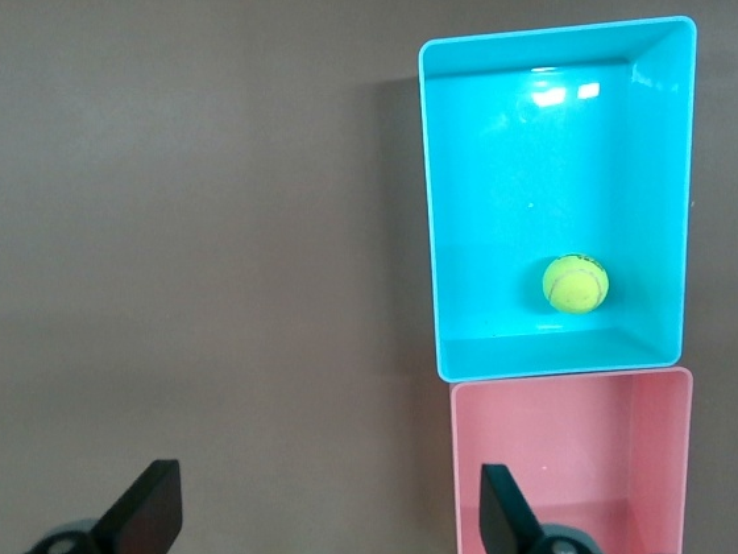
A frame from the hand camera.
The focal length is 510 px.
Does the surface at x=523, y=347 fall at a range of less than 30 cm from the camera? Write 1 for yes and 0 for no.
0

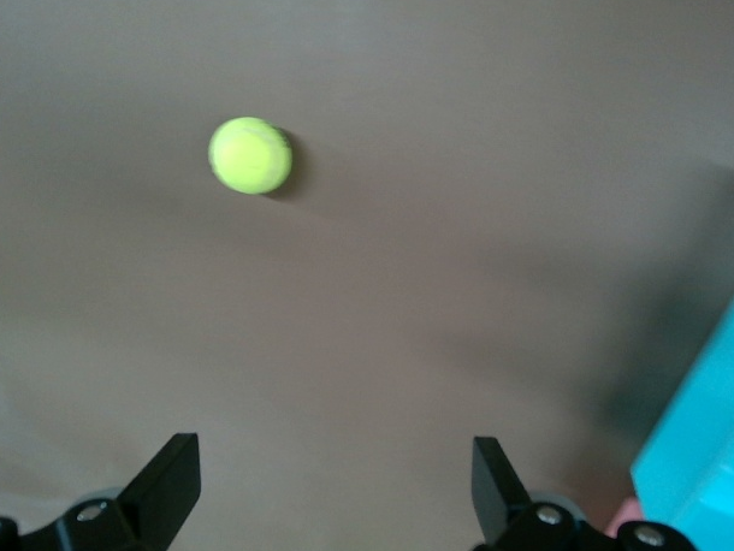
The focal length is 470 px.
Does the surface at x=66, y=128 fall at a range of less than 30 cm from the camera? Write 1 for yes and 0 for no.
0

